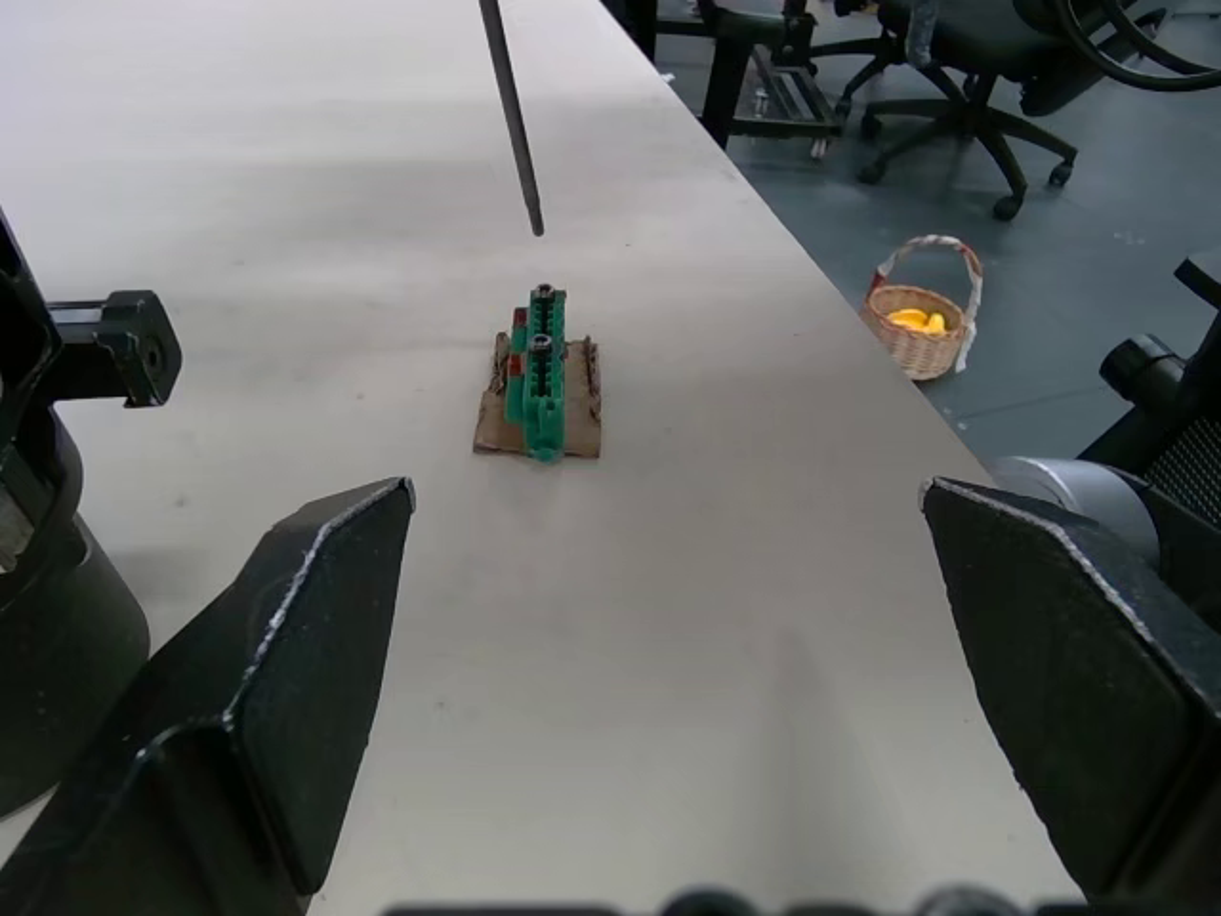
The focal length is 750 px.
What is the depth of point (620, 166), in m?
0.269
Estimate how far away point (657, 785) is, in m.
0.111
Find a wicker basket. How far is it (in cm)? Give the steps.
Pixel: (926, 357)
Endpoints: (867, 296), (976, 315)
Span in the image = √((976 − 867)² + (315 − 296)²) = 111 px
Actual span ≈ 18.6 cm
Distance from the camera = focal length × actual span ÷ span in the image = 750 × 18.6 ÷ 111 = 125.7 cm
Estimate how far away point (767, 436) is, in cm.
16.7
